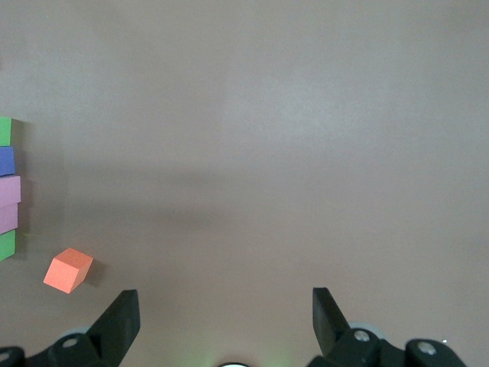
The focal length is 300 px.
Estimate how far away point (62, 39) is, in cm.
60.2
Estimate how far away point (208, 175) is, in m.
0.646
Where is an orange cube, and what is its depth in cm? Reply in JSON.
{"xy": [68, 270], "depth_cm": 63.0}
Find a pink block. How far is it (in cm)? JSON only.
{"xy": [9, 191], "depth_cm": 62.9}
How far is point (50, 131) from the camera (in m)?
0.635
